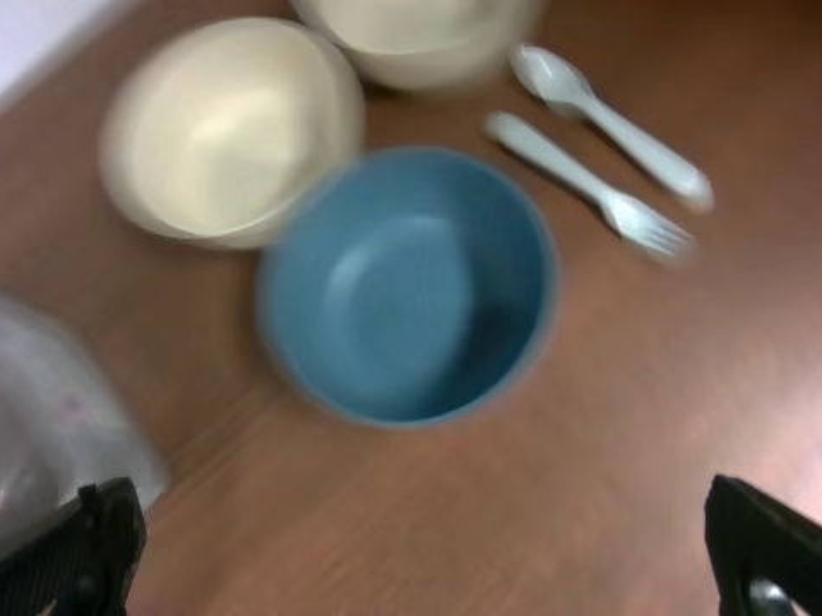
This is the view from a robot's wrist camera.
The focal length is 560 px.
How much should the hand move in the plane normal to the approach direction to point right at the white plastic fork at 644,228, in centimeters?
right 15.0 cm and down 3.2 cm
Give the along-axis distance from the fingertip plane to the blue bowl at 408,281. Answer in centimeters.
approximately 27.4 cm
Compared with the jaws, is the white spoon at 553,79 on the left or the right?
right
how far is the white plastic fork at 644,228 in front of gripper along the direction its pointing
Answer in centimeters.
approximately 27.5 cm
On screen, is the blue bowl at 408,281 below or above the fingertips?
above
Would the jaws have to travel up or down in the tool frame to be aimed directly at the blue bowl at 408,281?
down
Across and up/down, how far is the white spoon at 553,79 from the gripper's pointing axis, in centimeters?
right 9.9 cm and up 5.5 cm
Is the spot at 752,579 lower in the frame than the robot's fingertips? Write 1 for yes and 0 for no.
1
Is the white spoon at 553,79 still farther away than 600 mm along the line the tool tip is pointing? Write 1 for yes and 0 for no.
0
